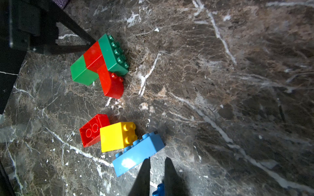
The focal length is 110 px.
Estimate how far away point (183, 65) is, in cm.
16.0
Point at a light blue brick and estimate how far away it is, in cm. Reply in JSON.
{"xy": [137, 156], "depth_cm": 13.2}
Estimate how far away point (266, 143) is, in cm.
11.5
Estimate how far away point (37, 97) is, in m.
0.302
